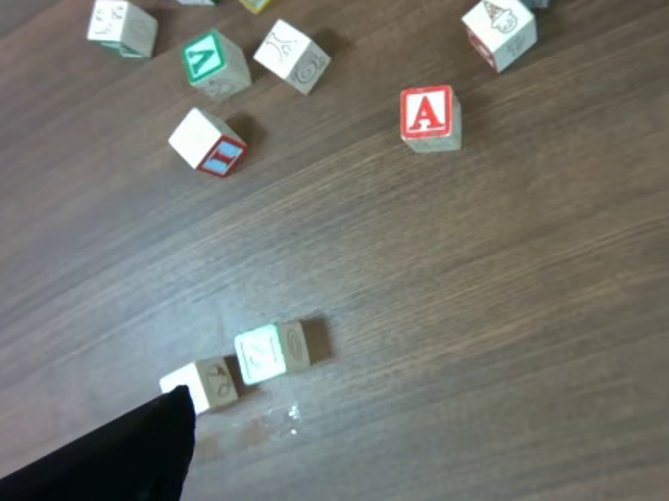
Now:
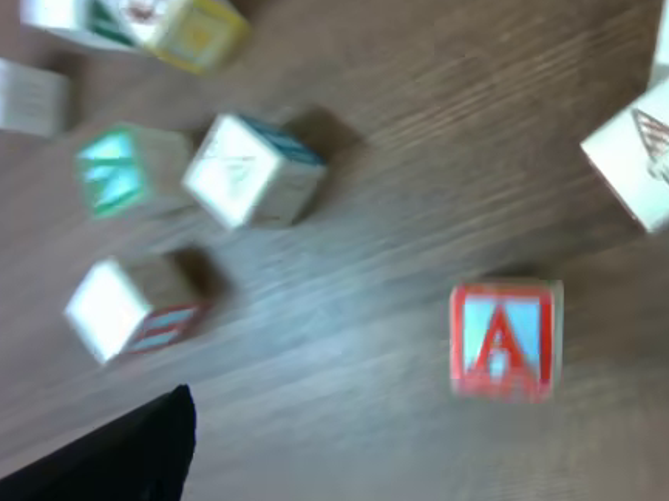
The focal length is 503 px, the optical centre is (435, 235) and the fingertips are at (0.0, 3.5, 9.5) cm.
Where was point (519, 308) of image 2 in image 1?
[434, 96]
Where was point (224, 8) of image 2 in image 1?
out of view
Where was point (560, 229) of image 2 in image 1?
[458, 78]
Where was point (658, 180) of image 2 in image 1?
[495, 29]
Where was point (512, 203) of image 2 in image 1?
[432, 69]
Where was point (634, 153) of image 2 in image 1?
[484, 19]
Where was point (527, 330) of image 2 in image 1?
[438, 106]
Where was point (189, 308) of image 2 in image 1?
[241, 148]
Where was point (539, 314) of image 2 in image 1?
[444, 98]
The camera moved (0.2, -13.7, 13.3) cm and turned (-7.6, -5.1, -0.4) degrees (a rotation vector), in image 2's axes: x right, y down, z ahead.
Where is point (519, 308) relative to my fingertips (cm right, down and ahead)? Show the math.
In image 1: (434, 96)
Lens distortion: small
With the camera's turn undone = (434, 96) rotated by (7.6, 5.1, 0.4) degrees = (481, 20)
Shift in y = 20 − 308 = -288 px
Pixels from centre = 20 − 235 = -215 px
Depth = (focal length × move down − pixels from centre × move ahead) ÷ shift = (503 × (-13.7) − (-215) × 13.3) ÷ (-288) = (-6891.1 − (-2859.5)) ÷ (-288) = -4031.6 ÷ (-288) = 14.0 cm
Right of the camera = (x − centre x) × depth ÷ focal length = (519 − 435) × 14.0 ÷ 503 = 2.3 cm
Down from the camera = (y − centre y) × depth ÷ focal length = (308 − 235) × 14.0 ÷ 503 = 2.0 cm
From the fingertips = (right, down, depth) − fingertips = (2.3, 2.0, 14.0) − (0.0, 3.5, 9.5) = (2.3, -1.5, 4.5) cm
Between the fingers? no
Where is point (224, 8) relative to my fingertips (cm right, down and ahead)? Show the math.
In image 1: out of view, so can't triangulate
Depth by eye ≈ 19.3 cm
Right of the camera = (x − centre x) × depth ÷ focal length = (224 − 435) × 19.3 ÷ 503 = -8.1 cm
Down from the camera = (y − centre y) × depth ÷ focal length = (8 − 235) × 19.3 ÷ 503 = -8.7 cm
From the fingertips = (right, down, depth) − fingertips = (-8.1, -8.7, 19.3) − (0.0, 3.5, 9.5) = (-8.1, -12.2, 9.8) cm
Between the fingers? no
